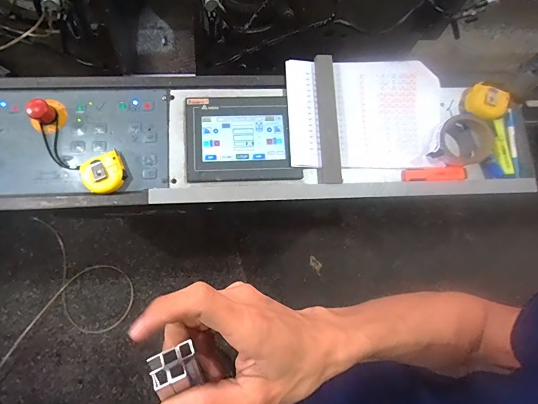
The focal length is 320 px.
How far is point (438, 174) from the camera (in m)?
0.600
